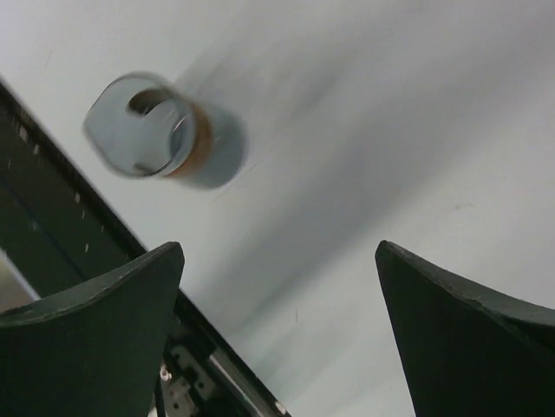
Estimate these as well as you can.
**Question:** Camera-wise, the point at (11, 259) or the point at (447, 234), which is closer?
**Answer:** point at (447, 234)

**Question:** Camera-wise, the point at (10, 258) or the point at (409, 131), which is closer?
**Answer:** point at (409, 131)

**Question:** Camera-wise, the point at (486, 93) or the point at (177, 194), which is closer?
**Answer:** point at (486, 93)

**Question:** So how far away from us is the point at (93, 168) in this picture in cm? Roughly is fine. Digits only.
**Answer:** 39

